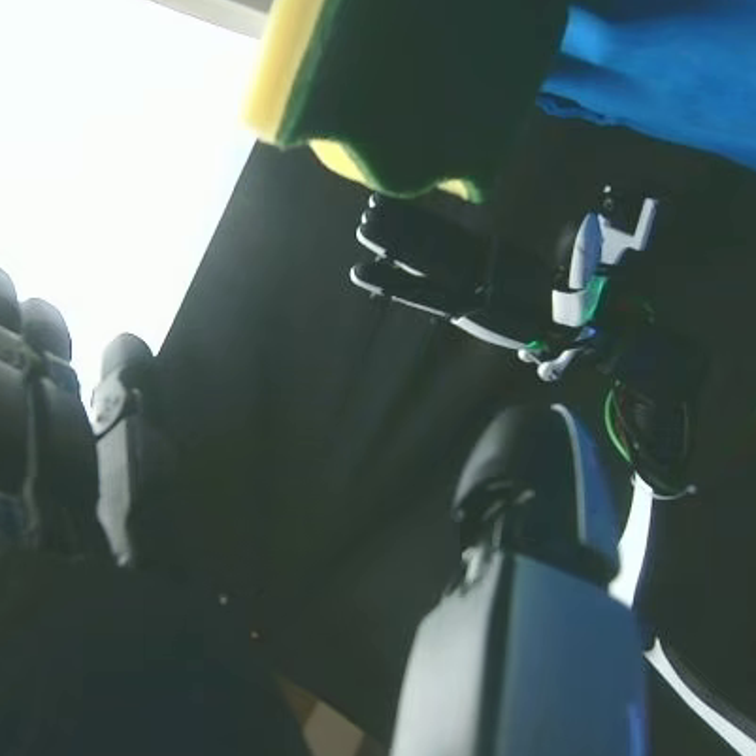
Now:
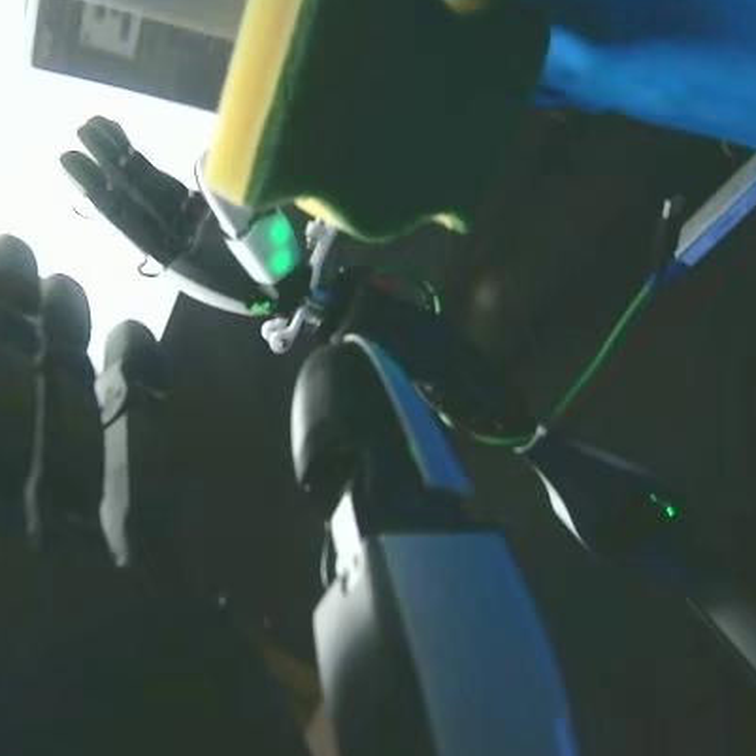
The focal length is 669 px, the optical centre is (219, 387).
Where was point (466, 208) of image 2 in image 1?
[484, 178]
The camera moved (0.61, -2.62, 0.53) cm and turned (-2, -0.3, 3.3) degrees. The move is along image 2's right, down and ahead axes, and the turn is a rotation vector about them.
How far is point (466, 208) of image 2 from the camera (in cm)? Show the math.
In image 1: (484, 178)
Lens distortion: too large to triangulate
Estimated depth ≈ 21.1 cm
